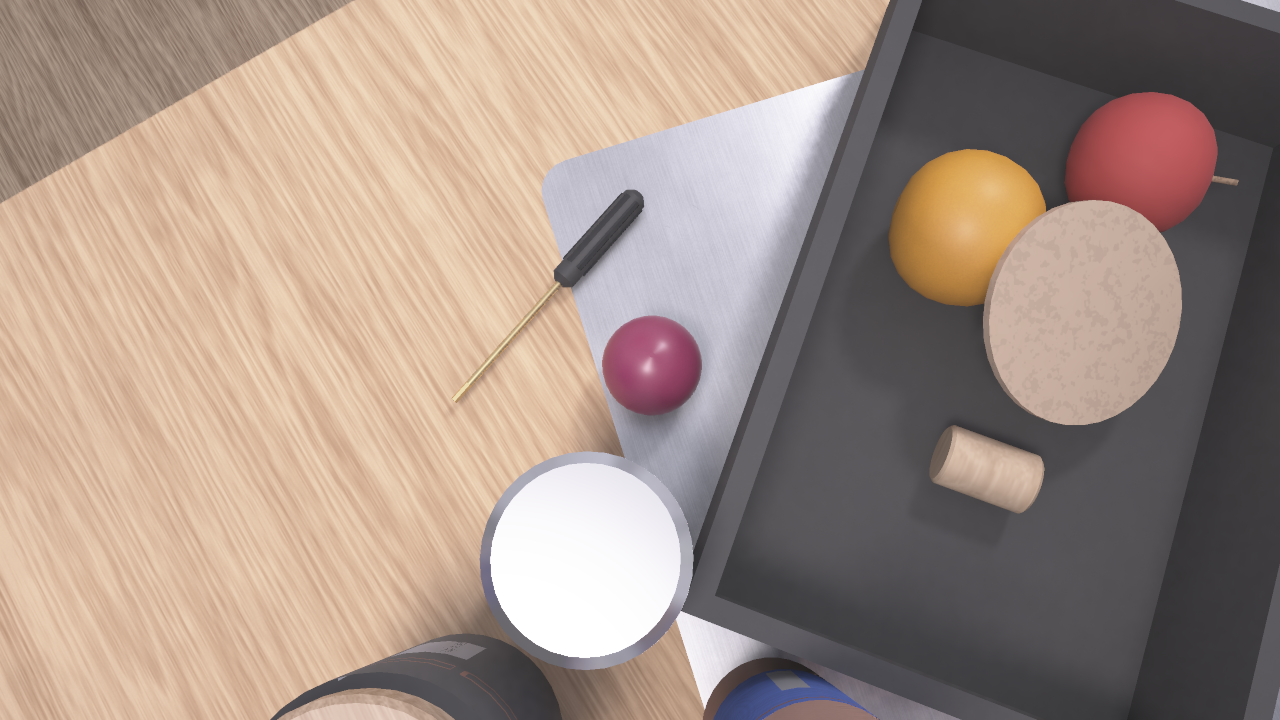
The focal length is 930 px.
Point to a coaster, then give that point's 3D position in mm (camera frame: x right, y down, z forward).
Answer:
(1082, 312), at (177, -19, 370)

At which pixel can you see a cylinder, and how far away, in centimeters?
(986, 469), 37.9 centimeters

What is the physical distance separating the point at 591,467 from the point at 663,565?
3.7 centimetres

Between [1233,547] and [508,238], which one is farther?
[508,238]

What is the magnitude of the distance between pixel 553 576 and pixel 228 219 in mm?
263

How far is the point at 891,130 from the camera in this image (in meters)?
0.437

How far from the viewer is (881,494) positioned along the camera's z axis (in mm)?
403

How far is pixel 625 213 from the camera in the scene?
0.421 m

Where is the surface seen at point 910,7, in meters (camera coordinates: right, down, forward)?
(0.108, -0.141, 0.370)

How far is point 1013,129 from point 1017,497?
176 millimetres

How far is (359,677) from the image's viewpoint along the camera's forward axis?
0.866ft

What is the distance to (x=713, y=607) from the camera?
1.063ft

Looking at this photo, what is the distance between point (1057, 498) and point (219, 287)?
388 millimetres

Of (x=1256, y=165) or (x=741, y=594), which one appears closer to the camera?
(x=741, y=594)

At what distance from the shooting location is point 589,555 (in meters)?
0.282

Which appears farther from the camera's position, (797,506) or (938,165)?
(797,506)

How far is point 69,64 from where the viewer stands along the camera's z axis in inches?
46.62

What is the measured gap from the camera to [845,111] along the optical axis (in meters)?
0.442

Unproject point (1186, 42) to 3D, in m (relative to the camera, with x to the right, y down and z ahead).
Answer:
(0.230, -0.133, 0.389)
